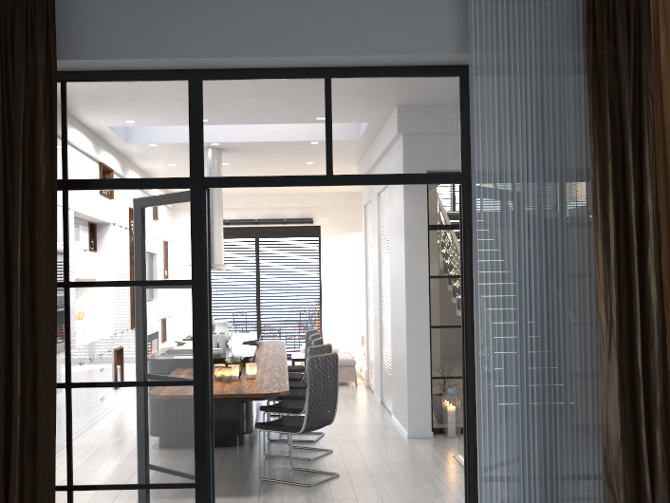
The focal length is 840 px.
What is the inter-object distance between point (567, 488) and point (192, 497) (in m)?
1.85

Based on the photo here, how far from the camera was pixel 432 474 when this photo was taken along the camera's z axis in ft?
22.7

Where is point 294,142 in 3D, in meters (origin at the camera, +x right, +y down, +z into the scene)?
(-0.21, -0.56, 4.33)

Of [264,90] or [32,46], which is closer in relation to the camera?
[32,46]

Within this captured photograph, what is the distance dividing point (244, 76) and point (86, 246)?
118 cm

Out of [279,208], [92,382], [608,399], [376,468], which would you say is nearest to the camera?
[608,399]

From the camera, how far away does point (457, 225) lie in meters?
8.78

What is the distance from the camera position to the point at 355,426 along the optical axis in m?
9.17

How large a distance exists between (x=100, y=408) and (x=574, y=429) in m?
2.35

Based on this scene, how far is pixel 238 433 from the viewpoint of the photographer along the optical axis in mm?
7979

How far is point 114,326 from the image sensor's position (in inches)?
167

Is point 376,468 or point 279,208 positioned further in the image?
point 279,208

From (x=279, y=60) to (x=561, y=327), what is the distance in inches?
74.6

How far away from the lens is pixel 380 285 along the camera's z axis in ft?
35.7

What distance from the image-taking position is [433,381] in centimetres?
872

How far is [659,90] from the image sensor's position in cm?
417

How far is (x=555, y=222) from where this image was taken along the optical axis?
4.14m

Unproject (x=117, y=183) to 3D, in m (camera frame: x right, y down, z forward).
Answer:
(-1.11, -0.35, 4.25)

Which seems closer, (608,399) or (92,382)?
(608,399)

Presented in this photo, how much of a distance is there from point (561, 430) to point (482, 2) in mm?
2103

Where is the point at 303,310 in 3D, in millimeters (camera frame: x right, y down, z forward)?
(-648, 1204, 17023)

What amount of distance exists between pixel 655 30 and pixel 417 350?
486 cm

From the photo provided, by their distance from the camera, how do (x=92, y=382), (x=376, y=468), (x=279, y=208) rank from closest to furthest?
(x=92, y=382) < (x=376, y=468) < (x=279, y=208)
